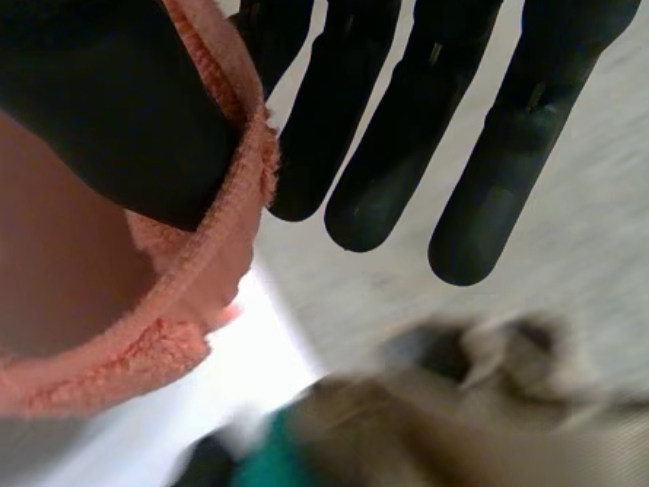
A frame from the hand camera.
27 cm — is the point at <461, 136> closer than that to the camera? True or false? False
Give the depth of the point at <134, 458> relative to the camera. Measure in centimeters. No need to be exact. Around 27 cm
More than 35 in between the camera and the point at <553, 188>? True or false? False
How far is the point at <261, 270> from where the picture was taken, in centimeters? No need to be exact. Around 58 cm
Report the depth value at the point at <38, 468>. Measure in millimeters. Around 220 mm
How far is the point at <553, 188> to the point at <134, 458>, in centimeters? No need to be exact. Around 42 cm
